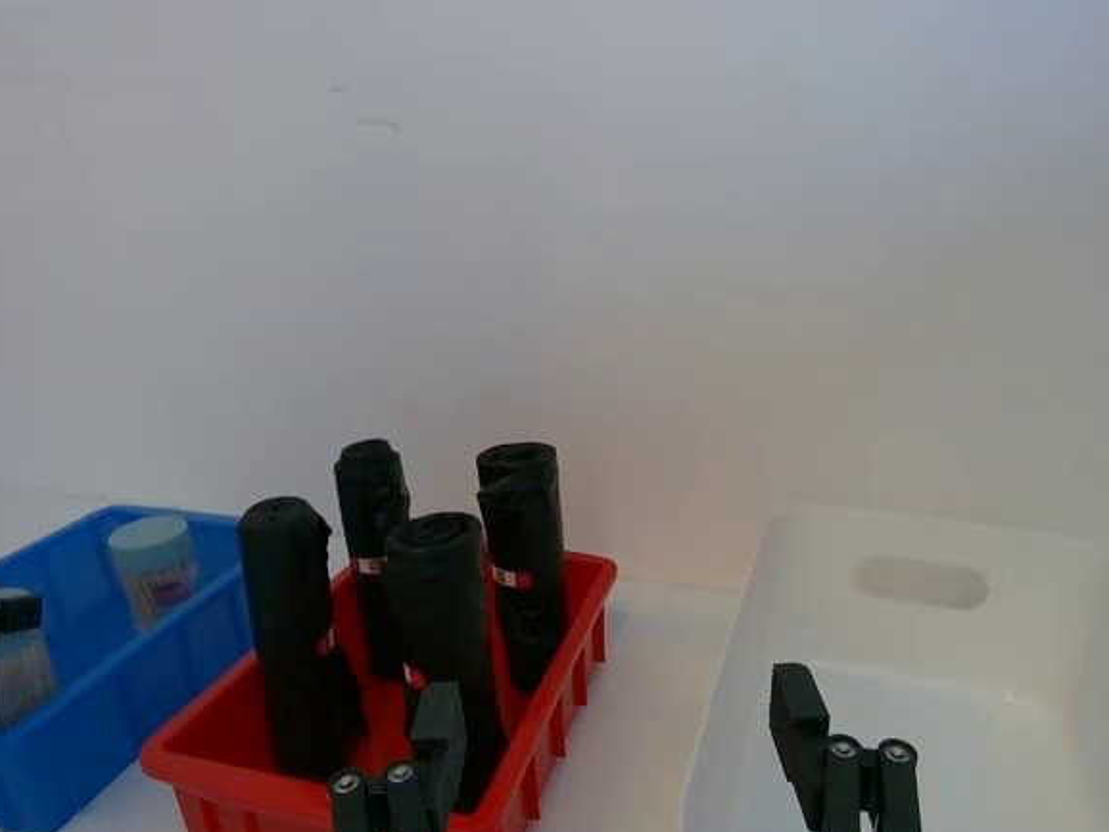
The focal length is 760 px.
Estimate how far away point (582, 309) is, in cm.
55.4
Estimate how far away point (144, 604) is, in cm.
52.3
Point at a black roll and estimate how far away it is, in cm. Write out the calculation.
Position in the image: (315, 710)
Edges: (255, 647), (331, 633)
Apparent span = √((331 − 255)² + (647 − 633)²) = 77 px
True span ≈ 3.7 cm
Depth = focal length × true span ÷ apparent span = 760 × 3.7 ÷ 77 = 36.5 cm
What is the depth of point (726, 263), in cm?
51.4
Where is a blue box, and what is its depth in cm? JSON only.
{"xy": [127, 679], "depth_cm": 42.2}
